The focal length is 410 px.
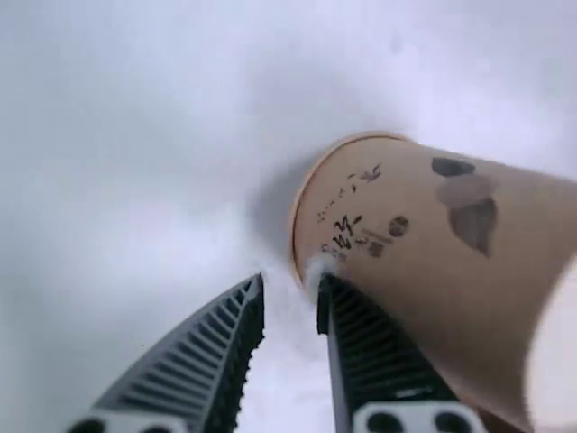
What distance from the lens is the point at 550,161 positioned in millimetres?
165

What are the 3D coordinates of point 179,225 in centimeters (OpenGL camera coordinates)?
(-4.0, -0.6, -16.5)

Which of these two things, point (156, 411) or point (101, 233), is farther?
point (101, 233)

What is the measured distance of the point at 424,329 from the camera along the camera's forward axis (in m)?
0.10

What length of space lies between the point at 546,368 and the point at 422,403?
0.03m

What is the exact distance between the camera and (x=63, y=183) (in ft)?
0.52

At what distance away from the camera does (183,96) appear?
149 mm

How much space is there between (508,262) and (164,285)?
0.430ft

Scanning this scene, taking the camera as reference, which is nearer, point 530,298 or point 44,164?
point 530,298

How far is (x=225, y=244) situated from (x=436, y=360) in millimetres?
93

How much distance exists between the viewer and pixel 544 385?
8.4 cm

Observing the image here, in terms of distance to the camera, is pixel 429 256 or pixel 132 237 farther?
pixel 132 237

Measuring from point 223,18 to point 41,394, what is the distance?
0.595 feet

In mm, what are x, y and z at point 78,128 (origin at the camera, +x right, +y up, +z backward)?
(-73, 30, -151)

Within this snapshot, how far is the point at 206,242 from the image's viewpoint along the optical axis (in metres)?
0.17

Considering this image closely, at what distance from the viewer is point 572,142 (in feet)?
0.53

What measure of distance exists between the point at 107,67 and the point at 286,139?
0.223 ft

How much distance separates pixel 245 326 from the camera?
0.11m

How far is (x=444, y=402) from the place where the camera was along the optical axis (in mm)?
82

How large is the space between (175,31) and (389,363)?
0.404ft

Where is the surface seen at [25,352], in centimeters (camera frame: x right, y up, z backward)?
(-11.3, -6.3, -18.3)
